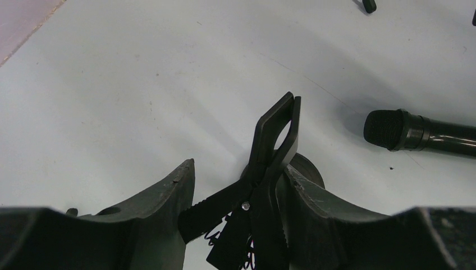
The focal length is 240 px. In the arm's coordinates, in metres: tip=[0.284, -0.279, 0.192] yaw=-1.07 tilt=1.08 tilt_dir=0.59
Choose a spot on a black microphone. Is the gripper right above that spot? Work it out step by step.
Black microphone: at (397, 130)
Where the gripper would land: (262, 176)
Gap right in the image ≈ 0.155 m
Gap up in the image ≈ 0.046 m
Image right, in the arm's axes = (cos(yaw), sin(yaw)) = (cos(-1.07), sin(-1.07)) = (0.480, -0.877)
Image up, in the arm's axes = (-sin(yaw), cos(yaw)) = (0.877, 0.480)
Move = gap right × image right + gap up × image up = 0.155 × (0.480, -0.877) + 0.046 × (0.877, 0.480) = (0.115, -0.114) m
Goal = tip + move = (0.284, -0.279) + (0.115, -0.114) = (0.399, -0.393) m
Length of the move = √(0.115² + (-0.114)²) = 0.162 m
Lined up (within 0.02 m)? 0.162 ≥ 0.02, so no
